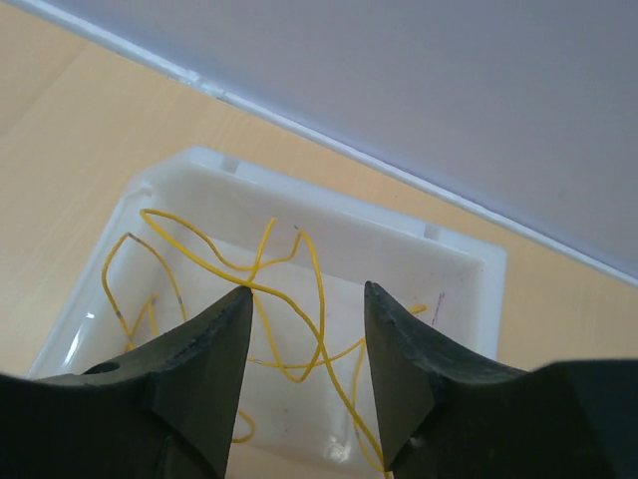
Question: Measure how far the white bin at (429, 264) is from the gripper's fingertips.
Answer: About 6.1 centimeters.

